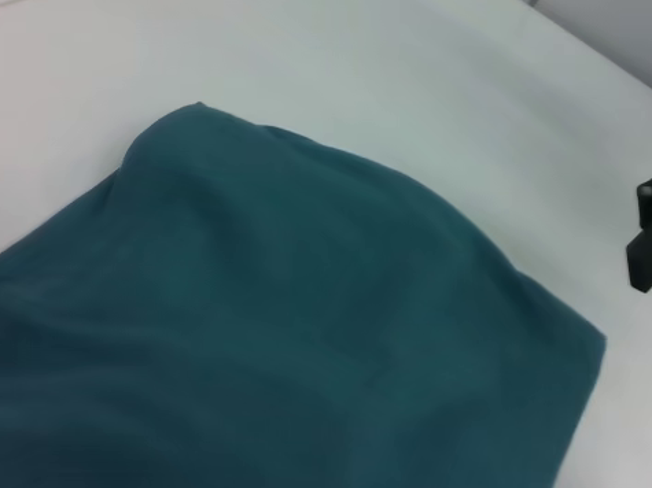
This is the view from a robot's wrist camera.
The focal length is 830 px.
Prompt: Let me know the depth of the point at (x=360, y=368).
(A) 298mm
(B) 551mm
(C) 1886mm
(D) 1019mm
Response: (A) 298mm

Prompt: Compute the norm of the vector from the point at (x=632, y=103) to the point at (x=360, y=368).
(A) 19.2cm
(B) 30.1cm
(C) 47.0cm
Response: (C) 47.0cm

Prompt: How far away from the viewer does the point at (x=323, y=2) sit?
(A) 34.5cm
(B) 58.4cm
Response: (B) 58.4cm

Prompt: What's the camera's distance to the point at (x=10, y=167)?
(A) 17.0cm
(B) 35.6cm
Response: (B) 35.6cm

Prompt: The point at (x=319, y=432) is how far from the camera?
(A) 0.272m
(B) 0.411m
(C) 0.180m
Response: (A) 0.272m

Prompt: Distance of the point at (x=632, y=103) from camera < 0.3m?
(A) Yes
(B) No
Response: (B) No

